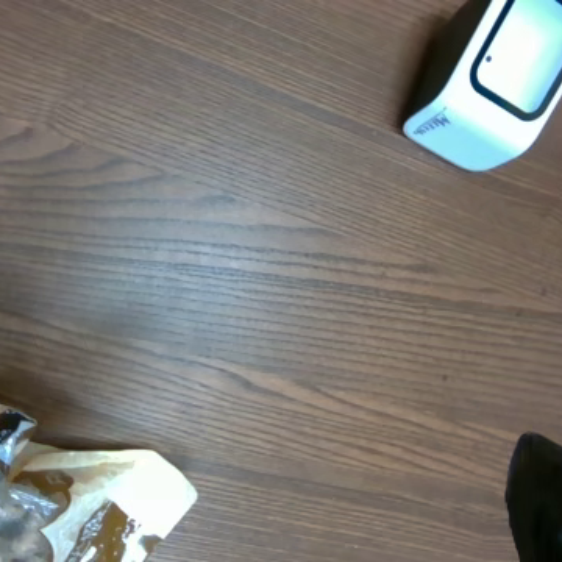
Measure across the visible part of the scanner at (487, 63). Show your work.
Actual span ≈ 10.5 cm
Endpoints: (440, 36), (556, 104)
Apparent span = √((556 − 440)² + (104 − 36)²) = 134 px
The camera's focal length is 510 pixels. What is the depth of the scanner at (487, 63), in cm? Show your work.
Distance = focal length × actual span / apparent span = 510 × 10.5 / 134 = 40.0 cm
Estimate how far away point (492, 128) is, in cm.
37.8
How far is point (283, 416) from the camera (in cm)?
38.9
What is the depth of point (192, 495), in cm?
35.4
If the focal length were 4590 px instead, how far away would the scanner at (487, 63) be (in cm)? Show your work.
Distance = focal length × actual span / apparent span = 4590 × 10.5 / 134 = 359.7 cm
